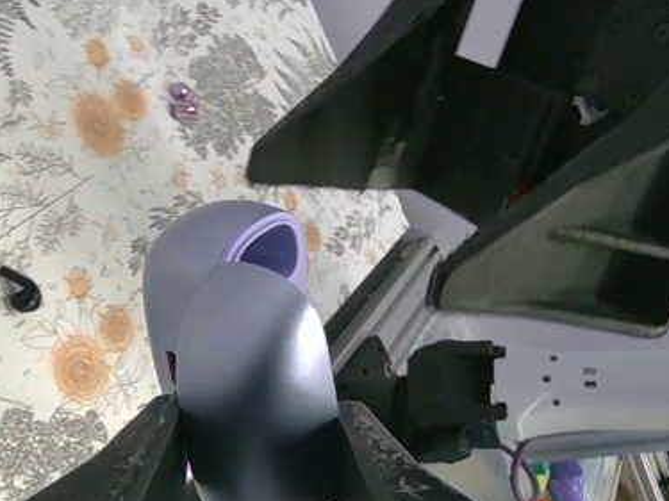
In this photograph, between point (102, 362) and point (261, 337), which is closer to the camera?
point (261, 337)

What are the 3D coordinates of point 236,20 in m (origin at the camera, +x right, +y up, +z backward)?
(-0.089, 0.204, -0.696)

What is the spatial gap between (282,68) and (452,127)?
493mm

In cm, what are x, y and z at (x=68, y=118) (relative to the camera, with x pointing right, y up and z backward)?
(-17.6, 8.7, -50.1)

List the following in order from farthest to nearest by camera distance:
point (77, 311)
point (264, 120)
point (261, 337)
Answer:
point (264, 120)
point (77, 311)
point (261, 337)

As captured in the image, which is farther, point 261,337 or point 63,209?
point 63,209

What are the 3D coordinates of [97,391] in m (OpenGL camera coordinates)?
(-0.148, -0.087, -0.461)

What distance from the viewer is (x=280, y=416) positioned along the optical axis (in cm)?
12.3

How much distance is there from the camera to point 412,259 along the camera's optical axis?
0.864m

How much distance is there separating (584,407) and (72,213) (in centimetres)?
37.5

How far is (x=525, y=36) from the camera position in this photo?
26.7 centimetres

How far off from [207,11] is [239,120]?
0.096 metres

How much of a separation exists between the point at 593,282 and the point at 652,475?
4.381 ft

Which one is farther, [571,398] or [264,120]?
[264,120]

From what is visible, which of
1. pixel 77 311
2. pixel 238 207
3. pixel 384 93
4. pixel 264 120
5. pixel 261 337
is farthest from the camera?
pixel 264 120

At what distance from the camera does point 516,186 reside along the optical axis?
26.2cm

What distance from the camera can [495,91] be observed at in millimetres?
261

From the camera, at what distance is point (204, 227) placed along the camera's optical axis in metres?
0.143

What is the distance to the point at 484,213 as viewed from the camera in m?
0.271

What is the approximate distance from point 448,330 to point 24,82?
1.843 feet

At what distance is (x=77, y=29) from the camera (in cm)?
53.0

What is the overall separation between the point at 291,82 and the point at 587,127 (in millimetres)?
539

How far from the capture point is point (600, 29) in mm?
229
